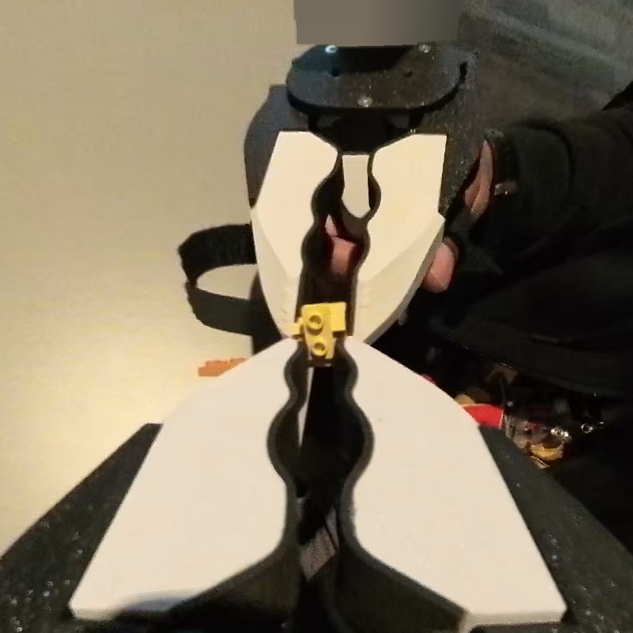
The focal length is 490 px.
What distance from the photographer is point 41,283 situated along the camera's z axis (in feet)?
0.888

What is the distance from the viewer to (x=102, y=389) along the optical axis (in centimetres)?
25.3

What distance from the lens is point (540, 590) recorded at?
2.37 inches

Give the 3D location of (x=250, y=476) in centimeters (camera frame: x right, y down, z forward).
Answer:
(-1.1, 2.8, 8.0)

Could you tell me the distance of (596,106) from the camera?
1810mm

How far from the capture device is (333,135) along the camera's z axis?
21.8 cm

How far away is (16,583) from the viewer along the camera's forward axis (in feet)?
0.202

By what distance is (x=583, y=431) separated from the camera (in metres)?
0.279

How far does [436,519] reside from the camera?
7.1 centimetres

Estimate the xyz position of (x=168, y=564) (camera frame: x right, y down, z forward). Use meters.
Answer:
(-0.021, 0.035, 0.064)

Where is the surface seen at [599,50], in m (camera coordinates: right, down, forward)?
(1.030, -0.939, 1.947)

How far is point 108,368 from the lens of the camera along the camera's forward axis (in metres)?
0.259
